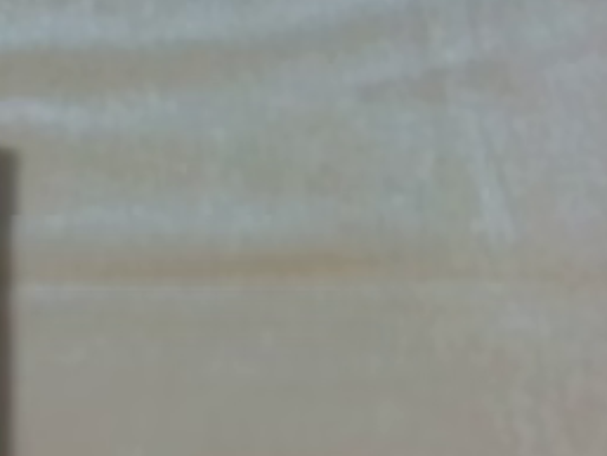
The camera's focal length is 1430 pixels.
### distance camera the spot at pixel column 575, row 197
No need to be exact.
46 cm

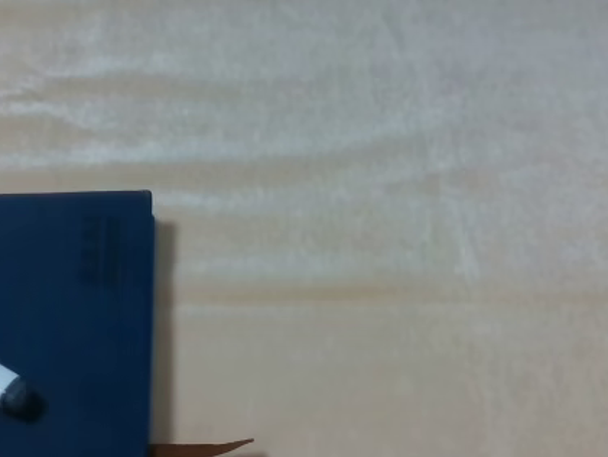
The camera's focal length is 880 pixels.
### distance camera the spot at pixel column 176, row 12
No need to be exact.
56 cm

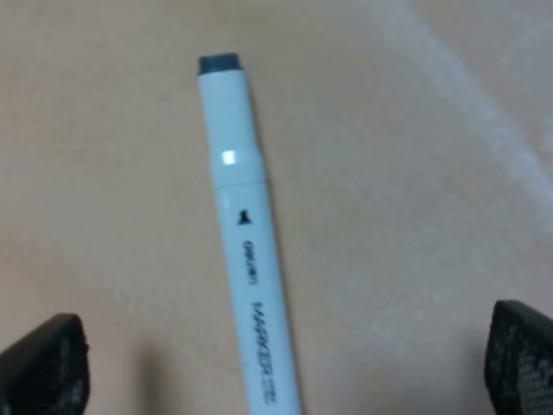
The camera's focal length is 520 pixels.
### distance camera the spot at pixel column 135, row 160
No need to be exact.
15 cm

